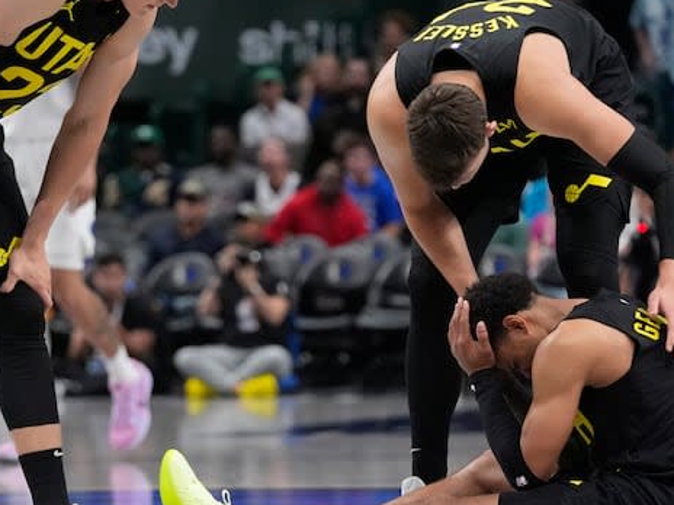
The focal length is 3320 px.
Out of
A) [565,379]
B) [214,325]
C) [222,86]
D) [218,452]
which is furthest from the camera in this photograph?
[222,86]

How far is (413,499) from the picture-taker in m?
8.11

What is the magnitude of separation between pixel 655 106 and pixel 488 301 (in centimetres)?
1653

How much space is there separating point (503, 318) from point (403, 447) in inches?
237

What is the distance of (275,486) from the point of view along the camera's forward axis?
11.7 m

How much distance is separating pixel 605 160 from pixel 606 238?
99 cm

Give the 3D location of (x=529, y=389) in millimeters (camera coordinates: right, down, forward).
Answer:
(482, 344, 8315)

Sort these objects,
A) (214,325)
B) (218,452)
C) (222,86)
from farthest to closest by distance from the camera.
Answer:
(222,86)
(214,325)
(218,452)

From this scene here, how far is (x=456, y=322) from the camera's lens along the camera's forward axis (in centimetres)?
820

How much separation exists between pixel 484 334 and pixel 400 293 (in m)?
12.9

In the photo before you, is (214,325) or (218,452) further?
(214,325)

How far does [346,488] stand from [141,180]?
13.2 meters

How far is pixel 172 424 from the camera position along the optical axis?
55.7ft

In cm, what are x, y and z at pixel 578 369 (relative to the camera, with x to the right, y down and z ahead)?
(57, 27, 778)

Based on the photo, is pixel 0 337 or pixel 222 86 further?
pixel 222 86

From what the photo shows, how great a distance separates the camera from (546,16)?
8.85 meters

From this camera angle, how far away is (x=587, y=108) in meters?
8.08

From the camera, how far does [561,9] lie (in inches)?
356

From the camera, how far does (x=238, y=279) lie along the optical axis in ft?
69.5

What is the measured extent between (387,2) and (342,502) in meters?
15.7

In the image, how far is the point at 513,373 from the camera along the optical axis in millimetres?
8238

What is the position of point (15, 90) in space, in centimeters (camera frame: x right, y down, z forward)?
(-83, -42, 863)

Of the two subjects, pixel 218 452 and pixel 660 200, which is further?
pixel 218 452
